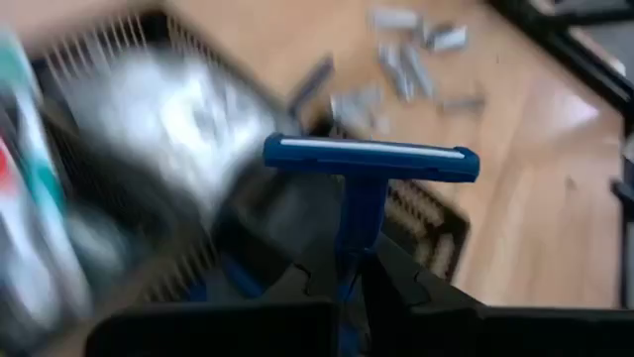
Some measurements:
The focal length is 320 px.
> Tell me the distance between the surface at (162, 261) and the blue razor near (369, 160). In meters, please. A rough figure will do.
Just about 0.16 metres.
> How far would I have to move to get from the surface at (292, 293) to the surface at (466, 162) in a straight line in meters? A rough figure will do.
I get 0.04 metres.
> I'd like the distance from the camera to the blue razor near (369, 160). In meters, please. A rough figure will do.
Roughly 0.06 metres from the viewpoint.
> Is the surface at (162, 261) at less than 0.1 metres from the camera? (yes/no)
No.
